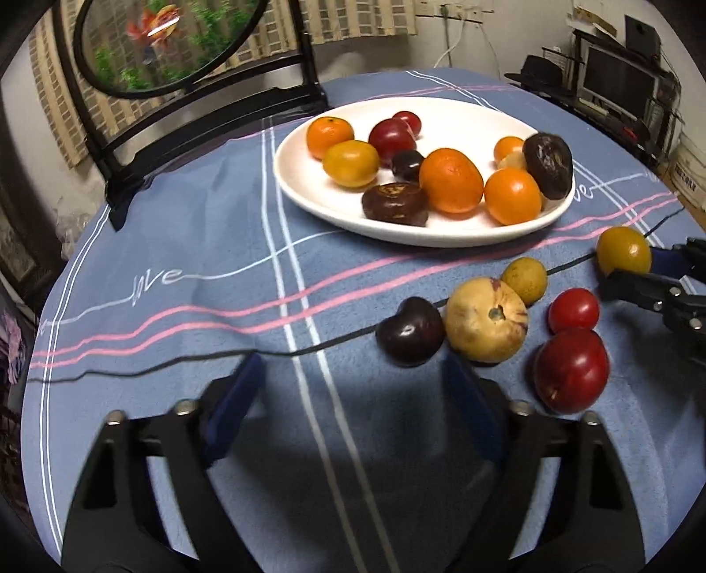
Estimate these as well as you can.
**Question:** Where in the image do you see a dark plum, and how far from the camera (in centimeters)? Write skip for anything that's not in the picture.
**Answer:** 410,331, 11.3 cm

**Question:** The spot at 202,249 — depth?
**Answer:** 19.5 cm.

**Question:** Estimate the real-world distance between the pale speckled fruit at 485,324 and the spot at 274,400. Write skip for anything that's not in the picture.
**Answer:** 10.2 cm.

